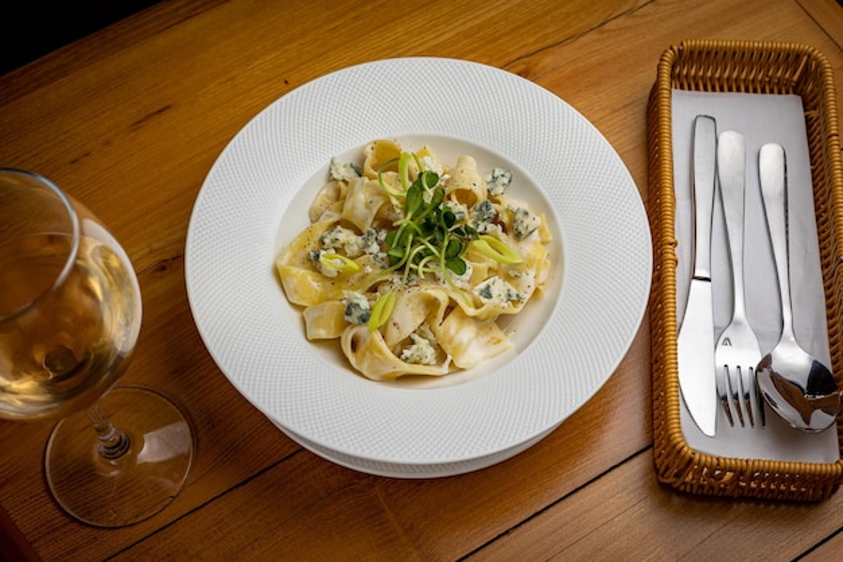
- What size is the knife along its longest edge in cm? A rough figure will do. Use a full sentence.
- A ruler laid along the knife would read about 20 centimeters.
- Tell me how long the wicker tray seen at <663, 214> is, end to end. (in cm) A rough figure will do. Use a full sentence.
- The longest measurement of the wicker tray seen at <663, 214> is around 30 centimeters.
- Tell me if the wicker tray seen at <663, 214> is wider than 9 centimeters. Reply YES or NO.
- YES
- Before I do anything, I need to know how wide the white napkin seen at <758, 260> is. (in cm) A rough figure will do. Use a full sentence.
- Width-wise, the white napkin seen at <758, 260> comes in at 9 centimeters.
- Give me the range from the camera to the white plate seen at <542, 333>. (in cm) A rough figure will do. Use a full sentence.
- The z-distance from the camera to the white plate seen at <542, 333> is 82 centimeters.
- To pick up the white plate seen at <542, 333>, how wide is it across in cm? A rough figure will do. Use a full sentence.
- Measured across, the white plate seen at <542, 333> comes to 30 centimeters.
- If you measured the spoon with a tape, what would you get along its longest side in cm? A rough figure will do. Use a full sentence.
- At full length, the spoon measures close to 18 centimeters.
